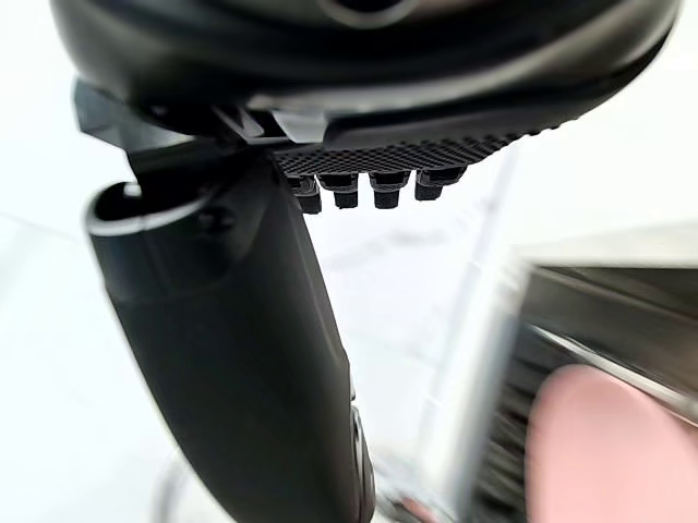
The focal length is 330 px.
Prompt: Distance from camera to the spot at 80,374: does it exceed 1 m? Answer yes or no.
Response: no

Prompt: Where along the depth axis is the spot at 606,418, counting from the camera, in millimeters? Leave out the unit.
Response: 217

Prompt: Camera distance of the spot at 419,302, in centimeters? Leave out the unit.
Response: 49.7

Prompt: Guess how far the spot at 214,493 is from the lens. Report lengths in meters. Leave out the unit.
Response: 0.066

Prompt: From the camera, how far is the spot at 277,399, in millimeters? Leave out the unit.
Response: 62

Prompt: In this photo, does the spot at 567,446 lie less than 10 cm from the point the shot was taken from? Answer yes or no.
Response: no

